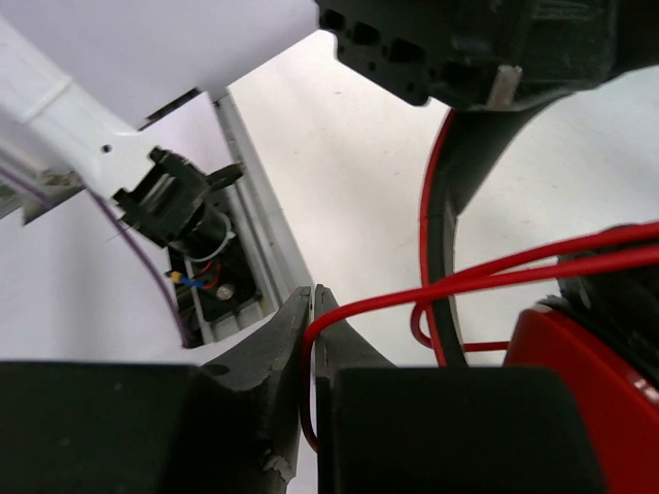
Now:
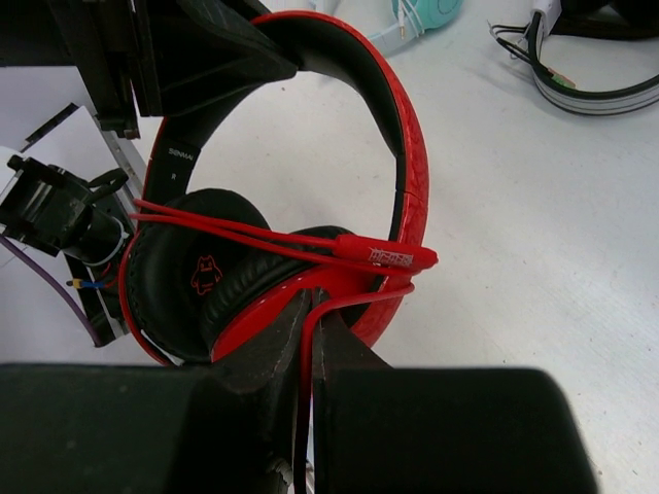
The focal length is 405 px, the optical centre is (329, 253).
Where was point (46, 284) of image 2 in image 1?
[144, 270]
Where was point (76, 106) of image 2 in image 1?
[198, 91]
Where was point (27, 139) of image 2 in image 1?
[148, 117]
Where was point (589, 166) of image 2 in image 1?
out of view
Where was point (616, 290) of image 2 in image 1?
out of view
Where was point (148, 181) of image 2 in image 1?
moved
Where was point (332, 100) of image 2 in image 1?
hidden
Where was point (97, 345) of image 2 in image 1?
[185, 345]
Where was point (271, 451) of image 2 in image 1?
on the gripper
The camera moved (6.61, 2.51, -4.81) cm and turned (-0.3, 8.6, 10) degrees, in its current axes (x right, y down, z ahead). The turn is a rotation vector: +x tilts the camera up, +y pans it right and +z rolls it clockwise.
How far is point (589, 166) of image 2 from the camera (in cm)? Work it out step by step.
In image 1: out of view, so can't triangulate
Depth ≈ 36.9 cm
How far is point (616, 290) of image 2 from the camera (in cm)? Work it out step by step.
In image 1: out of view, so can't triangulate
Depth ≈ 32.2 cm
